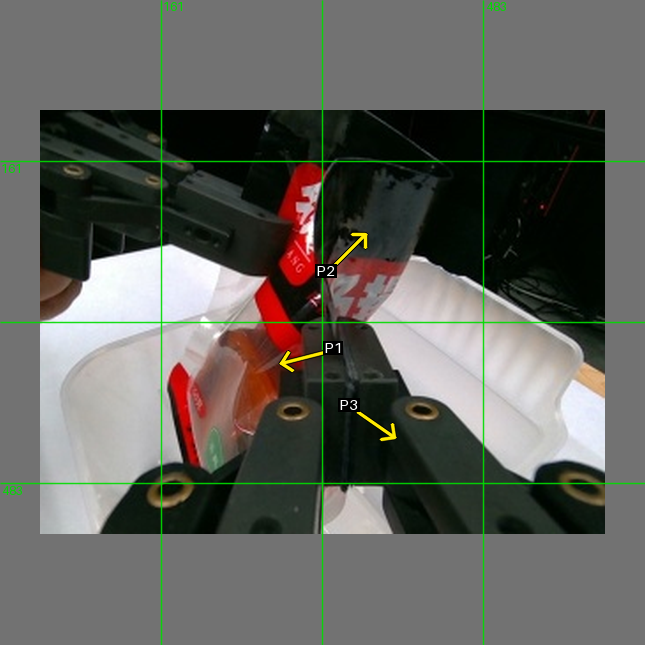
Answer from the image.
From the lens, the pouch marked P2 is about ninety-nine millimetres away.
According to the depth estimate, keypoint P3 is sixty-eight millimetres from the camera.
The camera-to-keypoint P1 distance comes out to one hundred twenty-three millimetres.
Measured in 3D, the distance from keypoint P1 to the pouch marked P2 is forty-nine millimetres.
